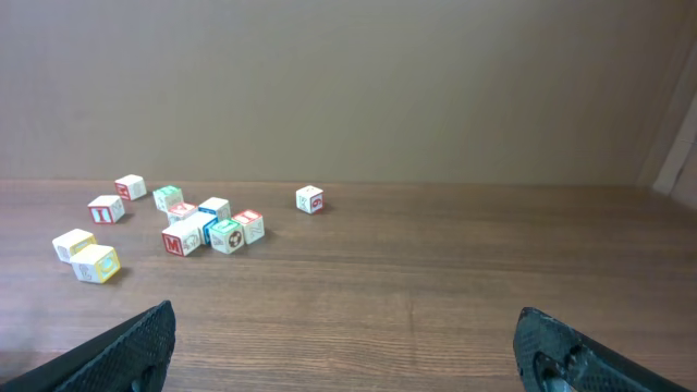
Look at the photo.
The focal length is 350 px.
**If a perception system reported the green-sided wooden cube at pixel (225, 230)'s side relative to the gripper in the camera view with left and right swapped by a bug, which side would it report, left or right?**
Right

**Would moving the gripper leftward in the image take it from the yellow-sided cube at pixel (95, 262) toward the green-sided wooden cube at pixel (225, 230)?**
No

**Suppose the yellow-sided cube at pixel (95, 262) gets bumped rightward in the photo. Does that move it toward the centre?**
Yes

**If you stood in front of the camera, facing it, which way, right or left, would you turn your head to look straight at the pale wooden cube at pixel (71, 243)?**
Right

